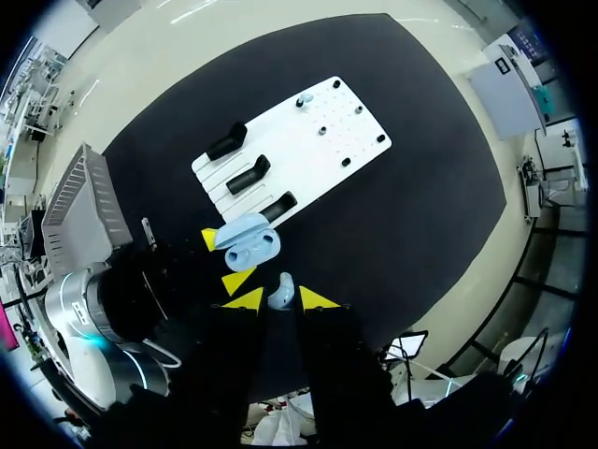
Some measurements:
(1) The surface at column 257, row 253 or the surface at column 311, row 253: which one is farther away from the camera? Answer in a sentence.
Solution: Ranking the surface at column 257, row 253 and the surface at column 311, row 253 by depth, the farther comes out as the surface at column 311, row 253.
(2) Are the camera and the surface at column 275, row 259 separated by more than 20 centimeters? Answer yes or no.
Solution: yes
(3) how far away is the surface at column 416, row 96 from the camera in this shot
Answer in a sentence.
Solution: Looking through the camera, the surface at column 416, row 96 is about 28.5 centimeters away.
